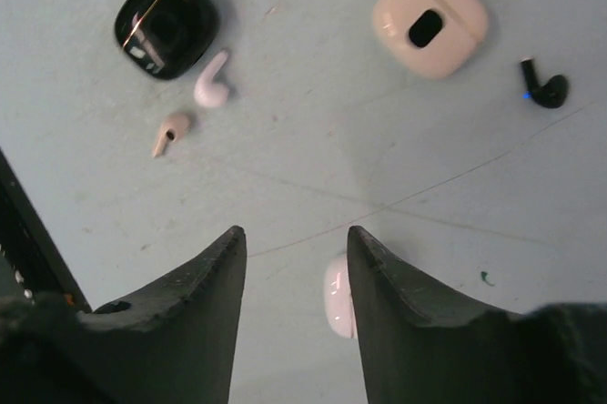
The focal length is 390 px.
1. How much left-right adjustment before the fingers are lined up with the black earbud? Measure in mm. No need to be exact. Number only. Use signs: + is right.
135
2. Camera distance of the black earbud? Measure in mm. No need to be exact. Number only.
206
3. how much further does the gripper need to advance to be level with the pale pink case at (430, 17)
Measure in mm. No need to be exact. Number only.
100
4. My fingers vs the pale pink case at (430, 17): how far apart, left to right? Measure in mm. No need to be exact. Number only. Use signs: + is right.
65
